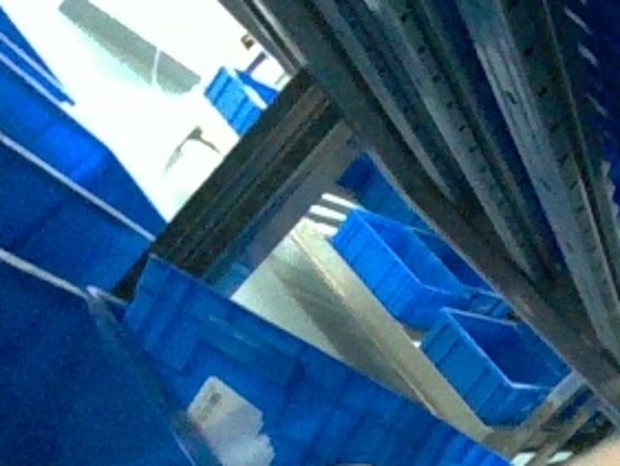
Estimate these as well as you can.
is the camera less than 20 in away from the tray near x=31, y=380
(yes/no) No.
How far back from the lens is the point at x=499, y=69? 479 mm.
